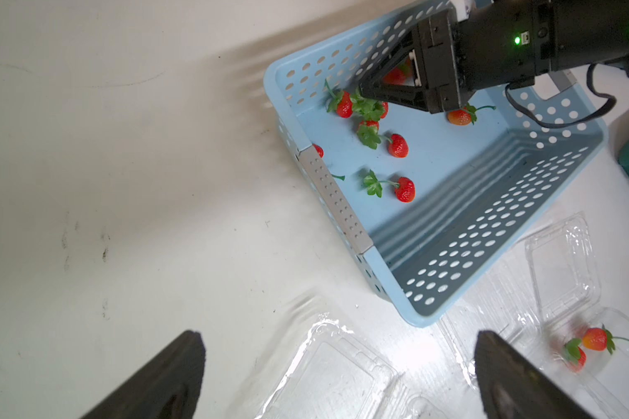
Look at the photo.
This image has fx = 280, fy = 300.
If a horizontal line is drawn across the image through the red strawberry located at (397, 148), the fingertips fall below it.
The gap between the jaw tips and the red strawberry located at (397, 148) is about 229 millimeters.
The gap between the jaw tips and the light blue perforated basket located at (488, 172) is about 309 millimeters.
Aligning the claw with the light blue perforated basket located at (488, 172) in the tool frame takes 181 millimeters to the right and 50 millimeters down.
